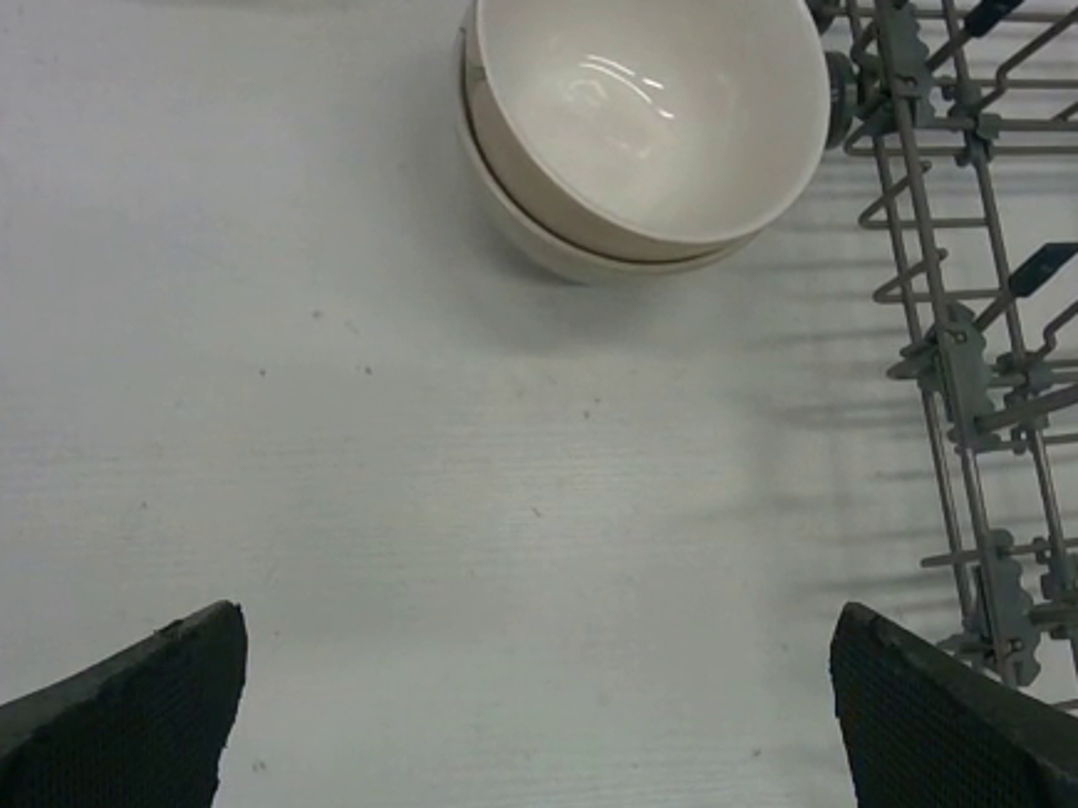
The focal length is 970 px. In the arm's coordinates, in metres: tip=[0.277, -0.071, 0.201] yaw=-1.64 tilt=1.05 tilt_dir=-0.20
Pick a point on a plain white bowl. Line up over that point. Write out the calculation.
Plain white bowl: at (534, 241)
Where the gripper would land: (426, 683)
Error right in the image ≈ 0.025 m
Error up in the image ≈ 0.138 m
Image right, in the arm's axes = (cos(yaw), sin(yaw)) = (cos(-1.64), sin(-1.64)) = (-0.069, -0.998)
Image up, in the arm's axes = (-sin(yaw), cos(yaw)) = (0.998, -0.069)
Move = error right · image right + error up · image up = 0.025 · (-0.069, -0.998) + 0.138 · (0.998, -0.069) = (0.136, -0.034) m
New position = tip + move = (0.277, -0.071) + (0.136, -0.034) = (0.413, -0.105) m
Distance to move = √(0.136² + (-0.034)²) = 0.140 m
Lined up to begin with (within 0.02 m)? 0.140 ≥ 0.02, so no
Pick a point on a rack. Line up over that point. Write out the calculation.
Rack: at (970, 85)
Where the gripper would land: (426, 683)
Error right in the image ≈ 0.195 m
Error up in the image ≈ 0.225 m
Image right, in the arm's axes = (cos(yaw), sin(yaw)) = (cos(-1.64), sin(-1.64)) = (-0.069, -0.998)
Image up, in the arm's axes = (-sin(yaw), cos(yaw)) = (0.998, -0.069)
Move = error right · image right + error up · image up = 0.195 · (-0.069, -0.998) + 0.225 · (0.998, -0.069) = (0.211, -0.210) m
New position = tip + move = (0.277, -0.071) + (0.211, -0.210) = (0.488, -0.281) m
Distance to move = √(0.211² + (-0.210)²) = 0.298 m
Lined up to begin with (within 0.02 m)? 0.298 ≥ 0.02, so no
